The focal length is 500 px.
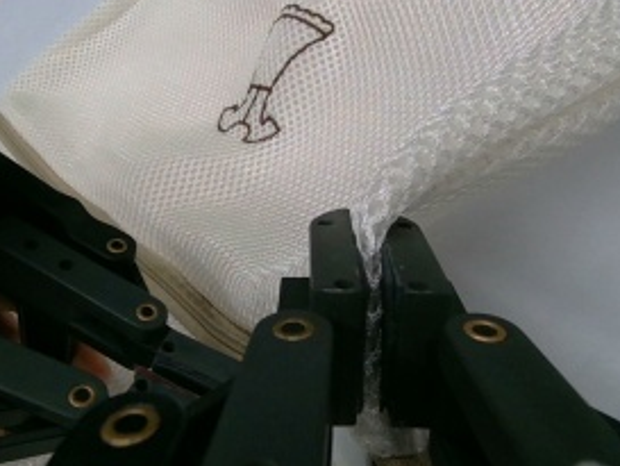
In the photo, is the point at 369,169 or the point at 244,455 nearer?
the point at 244,455

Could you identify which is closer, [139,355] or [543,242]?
[139,355]

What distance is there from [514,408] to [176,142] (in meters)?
0.237

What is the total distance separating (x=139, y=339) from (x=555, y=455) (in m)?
0.113

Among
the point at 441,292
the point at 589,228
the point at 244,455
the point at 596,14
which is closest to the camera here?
the point at 244,455

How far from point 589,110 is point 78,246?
15.2cm

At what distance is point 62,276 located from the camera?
0.140 meters

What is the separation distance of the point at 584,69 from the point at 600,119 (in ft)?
0.054

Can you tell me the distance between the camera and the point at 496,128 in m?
0.116

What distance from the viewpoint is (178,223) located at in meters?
0.231

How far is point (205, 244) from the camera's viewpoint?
21.9 cm

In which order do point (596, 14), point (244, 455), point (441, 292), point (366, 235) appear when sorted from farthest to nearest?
point (596, 14), point (366, 235), point (441, 292), point (244, 455)

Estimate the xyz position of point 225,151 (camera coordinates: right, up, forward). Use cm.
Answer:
(-4.2, 4.0, 24.5)

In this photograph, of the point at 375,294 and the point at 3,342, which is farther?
the point at 3,342

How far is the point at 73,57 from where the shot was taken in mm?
350

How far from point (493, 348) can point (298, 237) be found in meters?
0.144

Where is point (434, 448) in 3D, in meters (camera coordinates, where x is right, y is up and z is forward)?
(0.019, -0.033, 0.075)

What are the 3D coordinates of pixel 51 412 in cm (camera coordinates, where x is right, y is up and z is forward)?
(-6.2, -4.3, 11.9)

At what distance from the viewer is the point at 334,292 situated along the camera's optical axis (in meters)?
0.080

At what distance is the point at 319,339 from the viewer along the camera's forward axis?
0.070 metres

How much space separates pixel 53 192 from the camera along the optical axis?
0.162m

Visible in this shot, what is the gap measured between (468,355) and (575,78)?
0.086 meters

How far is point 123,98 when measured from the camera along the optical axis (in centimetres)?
30.5
